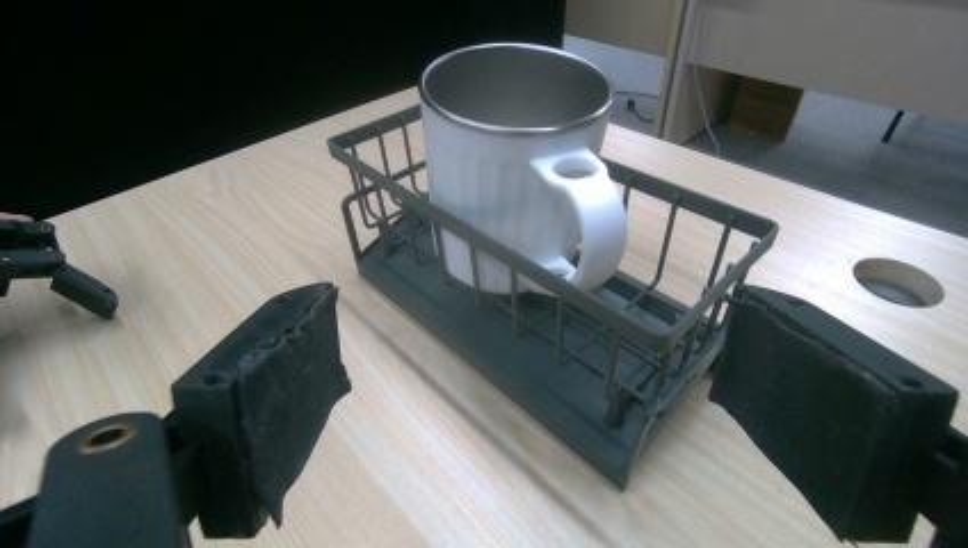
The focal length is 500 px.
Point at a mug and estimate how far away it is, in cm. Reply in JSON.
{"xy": [514, 97], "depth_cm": 26.5}
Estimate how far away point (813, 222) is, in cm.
38.0
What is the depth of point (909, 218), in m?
1.432
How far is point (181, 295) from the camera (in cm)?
35.4
